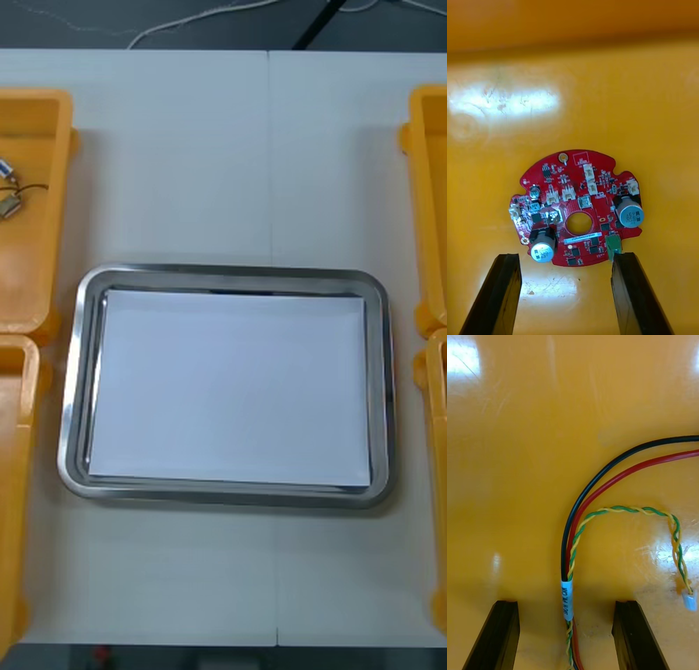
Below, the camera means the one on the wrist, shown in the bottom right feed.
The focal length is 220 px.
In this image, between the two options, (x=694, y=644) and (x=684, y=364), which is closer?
(x=684, y=364)

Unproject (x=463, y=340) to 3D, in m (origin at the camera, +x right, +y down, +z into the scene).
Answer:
(-0.031, -0.045, 0.059)

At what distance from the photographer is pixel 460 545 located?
8.6 cm

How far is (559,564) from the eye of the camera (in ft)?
0.294

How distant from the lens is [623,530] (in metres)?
0.083

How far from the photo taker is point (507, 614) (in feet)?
0.295

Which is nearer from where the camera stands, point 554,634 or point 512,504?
point 512,504

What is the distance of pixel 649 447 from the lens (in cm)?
7.0

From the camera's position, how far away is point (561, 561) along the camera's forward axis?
3.42 inches

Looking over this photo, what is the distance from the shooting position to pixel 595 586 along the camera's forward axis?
0.094 m

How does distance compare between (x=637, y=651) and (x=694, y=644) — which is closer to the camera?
(x=637, y=651)

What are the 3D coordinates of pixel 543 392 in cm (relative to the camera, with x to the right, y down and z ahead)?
(-0.9, -3.3, 6.4)

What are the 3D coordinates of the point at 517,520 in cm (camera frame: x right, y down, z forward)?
(-2.1, 0.7, 8.1)

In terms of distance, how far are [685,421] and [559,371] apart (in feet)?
0.136

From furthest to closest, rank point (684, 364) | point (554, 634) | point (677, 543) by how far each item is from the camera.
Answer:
point (554, 634) > point (677, 543) > point (684, 364)

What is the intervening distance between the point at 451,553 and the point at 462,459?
1.63 inches

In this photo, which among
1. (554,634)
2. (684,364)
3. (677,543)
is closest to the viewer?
(684,364)

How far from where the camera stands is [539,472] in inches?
2.91

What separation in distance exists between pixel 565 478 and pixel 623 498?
22 mm

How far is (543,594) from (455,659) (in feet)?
0.233

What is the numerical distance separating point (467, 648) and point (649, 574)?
0.334 feet

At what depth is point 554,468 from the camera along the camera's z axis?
0.073 metres

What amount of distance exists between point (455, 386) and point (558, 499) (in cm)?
4.8
